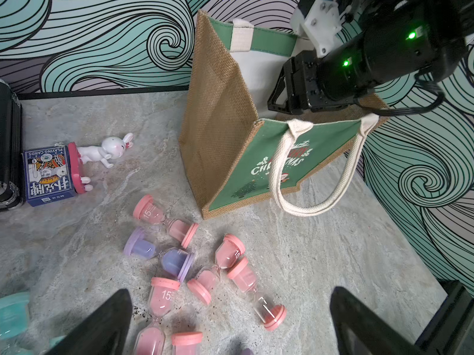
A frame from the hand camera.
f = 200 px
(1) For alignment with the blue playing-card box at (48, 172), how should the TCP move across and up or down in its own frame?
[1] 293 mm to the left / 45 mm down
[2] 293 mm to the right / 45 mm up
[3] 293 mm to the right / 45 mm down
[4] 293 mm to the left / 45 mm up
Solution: [1] 293 mm to the left / 45 mm down
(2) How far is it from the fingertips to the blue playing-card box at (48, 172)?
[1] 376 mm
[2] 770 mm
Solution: [1] 376 mm
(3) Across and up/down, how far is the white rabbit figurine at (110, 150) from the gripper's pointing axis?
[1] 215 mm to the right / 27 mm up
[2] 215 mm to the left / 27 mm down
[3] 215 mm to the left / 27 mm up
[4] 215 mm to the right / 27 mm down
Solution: [2] 215 mm to the left / 27 mm down
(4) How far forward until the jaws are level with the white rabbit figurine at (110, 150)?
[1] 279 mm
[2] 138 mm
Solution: [1] 279 mm
